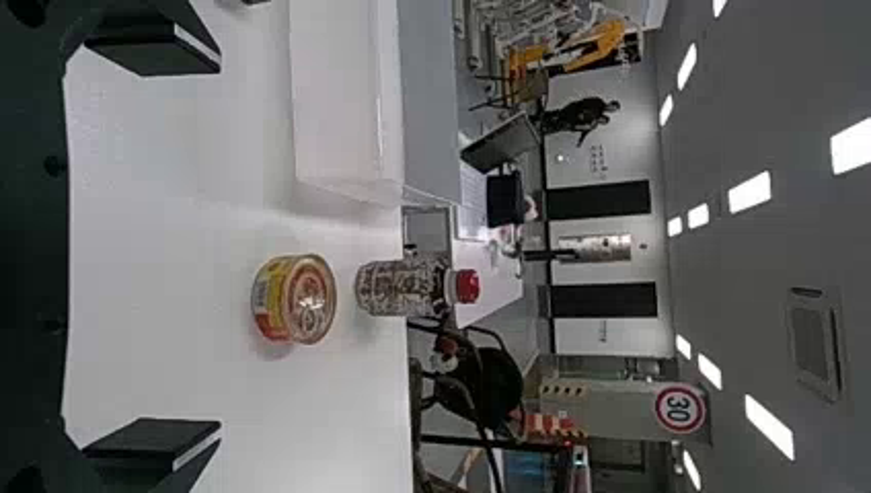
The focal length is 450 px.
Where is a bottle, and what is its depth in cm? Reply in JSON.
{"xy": [411, 286], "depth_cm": 49.1}
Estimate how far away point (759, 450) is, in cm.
453.2
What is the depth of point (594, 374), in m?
7.570
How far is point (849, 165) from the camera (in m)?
2.966
